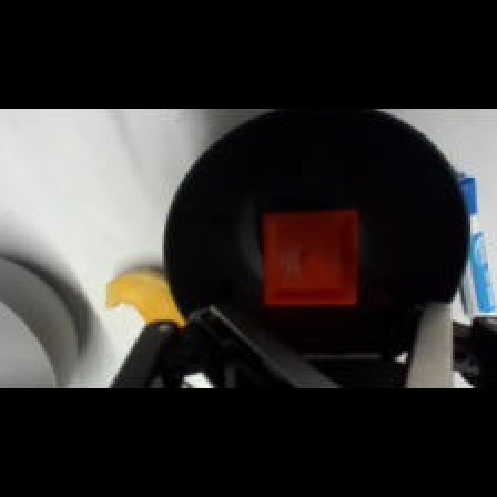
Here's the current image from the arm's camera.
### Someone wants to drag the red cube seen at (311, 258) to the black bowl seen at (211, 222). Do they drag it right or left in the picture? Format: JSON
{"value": "left"}

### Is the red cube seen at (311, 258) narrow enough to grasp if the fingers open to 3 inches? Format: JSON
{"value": true}

